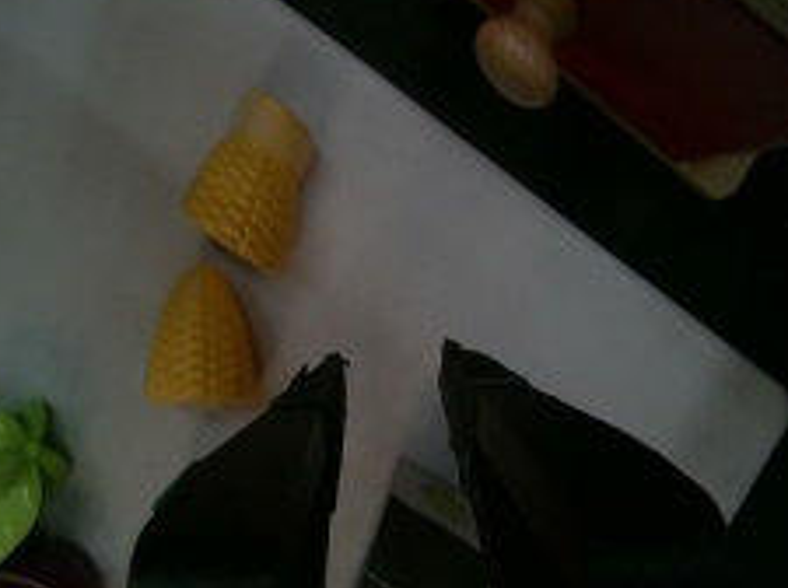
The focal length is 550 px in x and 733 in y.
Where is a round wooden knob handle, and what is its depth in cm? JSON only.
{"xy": [516, 50], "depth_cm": 15.7}
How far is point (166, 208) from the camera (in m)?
0.226
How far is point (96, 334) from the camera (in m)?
0.235
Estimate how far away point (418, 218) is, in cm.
21.3
